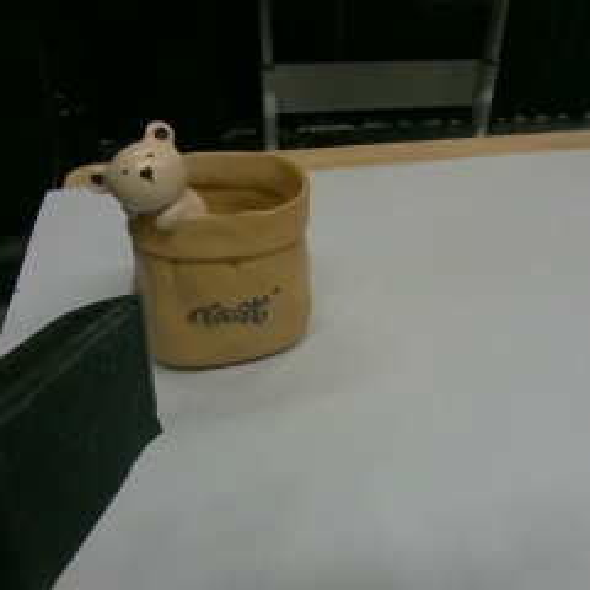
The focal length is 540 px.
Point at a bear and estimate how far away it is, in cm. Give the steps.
Pixel: (141, 178)
Edges: (125, 147), (166, 229)
Span in the image = √((166 − 125)² + (229 − 147)²) = 92 px
Physical span ≈ 3.2 cm
Depth = focal length × physical span ÷ span in the image = 540 × 3.2 ÷ 92 = 18.8 cm
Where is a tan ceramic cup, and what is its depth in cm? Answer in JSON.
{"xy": [220, 269], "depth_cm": 21.5}
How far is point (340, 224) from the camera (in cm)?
36.7
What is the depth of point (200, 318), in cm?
22.6
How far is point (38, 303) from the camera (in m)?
0.282
